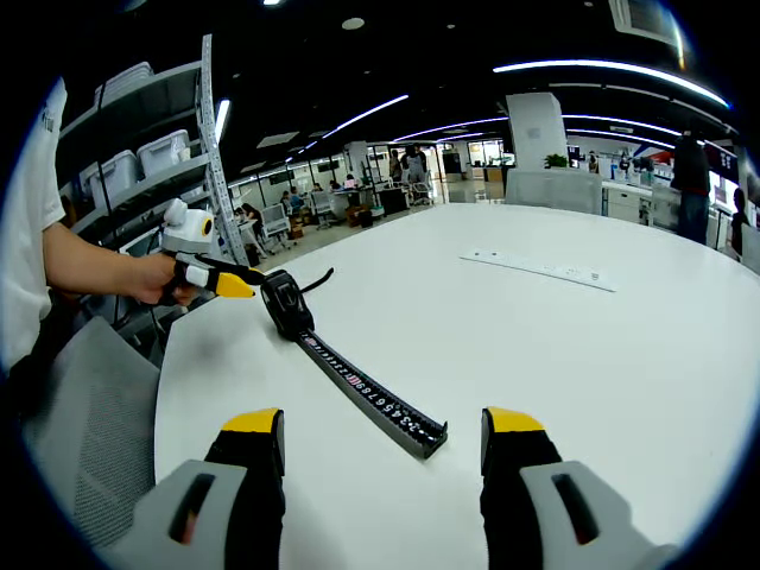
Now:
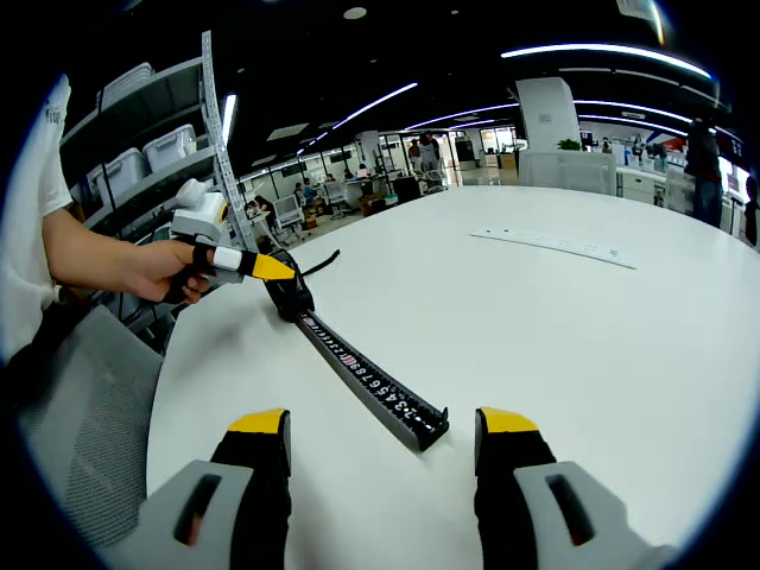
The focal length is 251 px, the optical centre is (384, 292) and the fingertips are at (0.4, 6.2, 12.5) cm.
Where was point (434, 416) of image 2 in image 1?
[435, 429]
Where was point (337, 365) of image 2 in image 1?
[343, 384]
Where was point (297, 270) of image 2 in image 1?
[298, 291]
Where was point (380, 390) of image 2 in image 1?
[386, 407]
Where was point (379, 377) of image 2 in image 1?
[384, 395]
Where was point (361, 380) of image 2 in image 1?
[368, 398]
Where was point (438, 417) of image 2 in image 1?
[439, 429]
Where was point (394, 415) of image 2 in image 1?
[401, 428]
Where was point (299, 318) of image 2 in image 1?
[301, 338]
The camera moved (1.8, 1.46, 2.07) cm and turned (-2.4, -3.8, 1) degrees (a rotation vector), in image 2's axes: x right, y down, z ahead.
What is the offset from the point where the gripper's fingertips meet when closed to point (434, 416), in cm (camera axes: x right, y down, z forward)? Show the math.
In image 1: (435, 429)
Lens distortion: too large to triangulate
Estimated depth: about 13.6 cm
Right of the camera: about 3.0 cm
Down from the camera: about 7.4 cm
Offset = (right, down, depth) - fingertips = (3.0, 7.4, 13.6) - (0.4, 6.2, 12.5) = (2.6, 1.2, 1.1) cm
If I closed now, would that point be between the fingertips? maybe
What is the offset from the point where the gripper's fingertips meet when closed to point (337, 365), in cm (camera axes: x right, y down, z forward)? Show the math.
In image 1: (343, 384)
Lens distortion: small
Corrected for the turn = (343, 384) rotated by (2.4, 3.8, -1) degrees = (362, 372)
Disparity in x = 362 - 337 = 25 px
Pixels from centre = 362 - 384 = -22 px
Depth = (focal length * move right - pixels from centre * move ahead) / disparity = (251 * 1.8 - (-22) * 2.07) / 25 = (451.8 - (-45.54)) / 25 = 497.34 / 25 = 19.9 cm
Right of the camera: about -3.9 cm
Down from the camera: about 6.0 cm
Offset = (right, down, depth) - fingertips = (-3.9, 6.0, 19.9) - (0.4, 6.2, 12.5) = (-4.3, -0.2, 7.4) cm
If I closed now, would that point be between the fingertips? no
